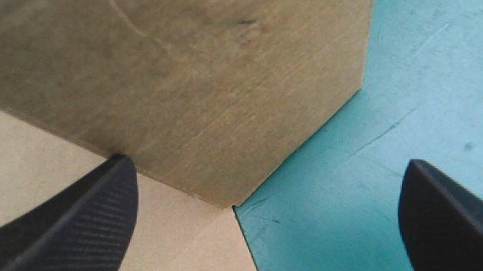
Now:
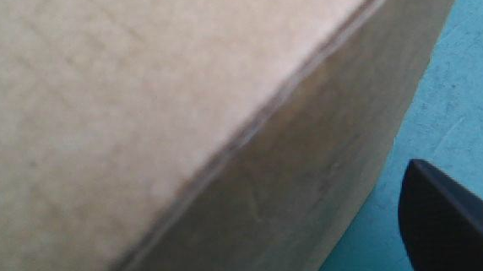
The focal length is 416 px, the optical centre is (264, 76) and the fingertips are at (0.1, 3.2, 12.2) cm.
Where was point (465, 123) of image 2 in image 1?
[449, 29]
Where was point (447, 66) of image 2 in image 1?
out of view
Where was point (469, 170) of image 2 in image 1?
[446, 70]
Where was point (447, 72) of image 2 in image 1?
out of view
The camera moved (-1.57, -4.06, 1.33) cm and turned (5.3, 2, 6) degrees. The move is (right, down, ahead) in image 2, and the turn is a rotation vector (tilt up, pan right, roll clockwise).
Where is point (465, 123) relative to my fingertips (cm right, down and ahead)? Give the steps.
Match in image 1: (449, 29)
Lens distortion: small
With the camera's turn undone = (449, 29) rotated by (-5.3, -2, -6) degrees = (427, 50)
Disparity in y = 50 − 123 = -73 px
Pixels from centre = 50 − 76 = -26 px
Depth = (focal length × move down − pixels from centre × move ahead) / disparity = (416 × (-4.06) − (-26) × 1.33) / (-73) = (-1688.96 − (-34.58)) / (-73) = -1654.38 / (-73) = 22.7 cm
Right of the camera = (x − centre x) × depth / focal length = (465 − 264) × 22.7 / 416 = 11.0 cm
Down from the camera = (y − centre y) × depth / focal length = (123 − 76) × 22.7 / 416 = 2.6 cm
From the fingertips = (right, down, depth) − fingertips = (11.0, 2.6, 22.7) − (0.1, 3.2, 12.2) = (10.9, -0.6, 10.5) cm
If I closed now, would that point be between the fingertips? no
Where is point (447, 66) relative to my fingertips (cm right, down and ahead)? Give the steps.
Match in image 1: out of view, so can't triangulate
Estimated depth ≈ 24.5 cm
Right of the camera = (x − centre x) × depth / focal length = (447 − 264) × 24.5 / 416 = 10.8 cm
Down from the camera = (y − centre y) × depth / focal length = (66 − 76) × 24.5 / 416 = -0.6 cm
From the fingertips = (right, down, depth) − fingertips = (10.8, -0.6, 24.5) − (0.1, 3.2, 12.2) = (10.7, -3.8, 12.3) cm
If I closed now, would that point be between the fingertips? no
